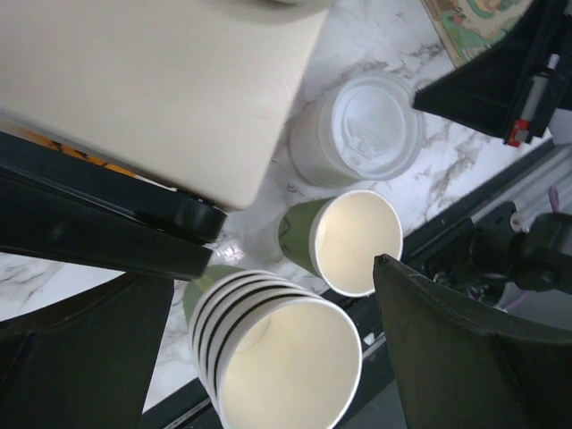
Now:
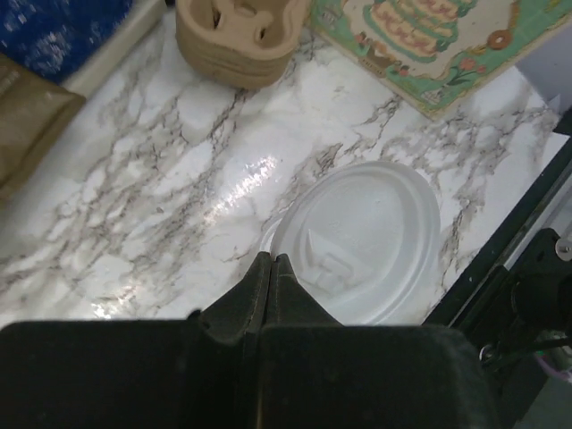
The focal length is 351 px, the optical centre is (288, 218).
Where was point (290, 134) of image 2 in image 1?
[349, 35]
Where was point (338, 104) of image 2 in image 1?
[395, 27]
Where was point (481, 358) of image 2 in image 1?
[434, 281]
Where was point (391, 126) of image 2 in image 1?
[428, 67]
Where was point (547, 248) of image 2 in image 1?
[506, 215]
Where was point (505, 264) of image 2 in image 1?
[472, 218]
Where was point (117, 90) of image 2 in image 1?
out of view
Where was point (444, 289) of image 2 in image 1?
[425, 218]
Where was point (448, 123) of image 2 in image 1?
hidden
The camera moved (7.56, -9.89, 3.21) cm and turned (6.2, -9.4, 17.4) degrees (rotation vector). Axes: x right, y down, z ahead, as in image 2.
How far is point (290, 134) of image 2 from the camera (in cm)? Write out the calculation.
In image 1: (349, 35)
Lens distortion: small
With the camera's turn undone = (349, 35) rotated by (-6.2, 9.4, -17.4) degrees = (353, 58)
Disparity in y = 58 - 134 = -76 px
Pixels from centre = 58 - 218 = -160 px
Depth = (focal length * move down - pixels from centre * move ahead) / disparity = (351 * (-9.89) - (-160) * 3.21) / (-76) = (-3471.39 - (-513.6)) / (-76) = -2957.79 / (-76) = 38.9 cm
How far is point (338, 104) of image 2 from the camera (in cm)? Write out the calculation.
In image 1: (395, 27)
Lens distortion: small
With the camera's turn undone = (395, 27) rotated by (-6.2, 9.4, -17.4) degrees = (395, 34)
Disparity in y = 34 - 104 = -70 px
Pixels from centre = 34 - 218 = -184 px
Depth = (focal length * move down - pixels from centre * move ahead) / disparity = (351 * (-9.89) - (-184) * 3.21) / (-70) = (-3471.39 - (-590.64)) / (-70) = -2880.75 / (-70) = 41.2 cm
